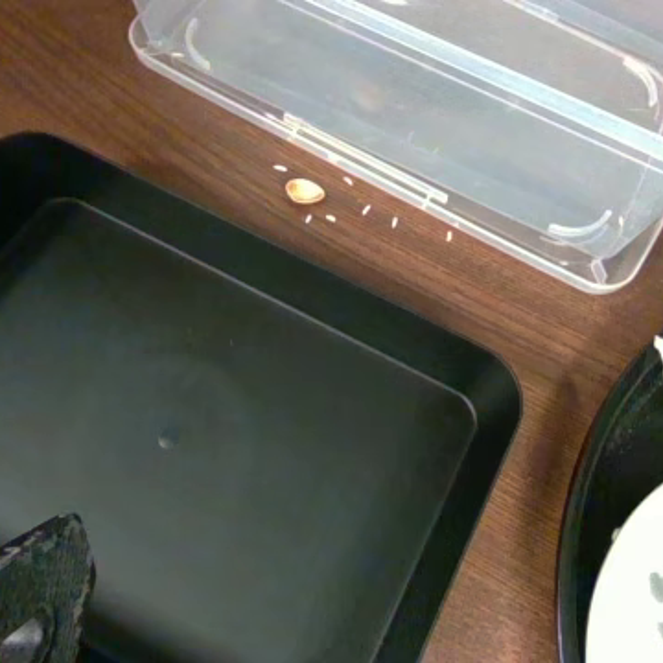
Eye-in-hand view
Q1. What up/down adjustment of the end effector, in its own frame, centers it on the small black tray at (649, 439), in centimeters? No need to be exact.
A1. 10 centimetres down

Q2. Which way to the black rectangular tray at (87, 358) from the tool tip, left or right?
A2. Left

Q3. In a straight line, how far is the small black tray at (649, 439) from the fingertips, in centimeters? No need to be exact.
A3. Approximately 23 centimetres

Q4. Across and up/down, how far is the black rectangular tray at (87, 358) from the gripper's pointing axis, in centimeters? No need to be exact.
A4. 14 centimetres left, 6 centimetres down

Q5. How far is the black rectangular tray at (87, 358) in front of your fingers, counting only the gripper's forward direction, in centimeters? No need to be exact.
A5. Approximately 18 centimetres

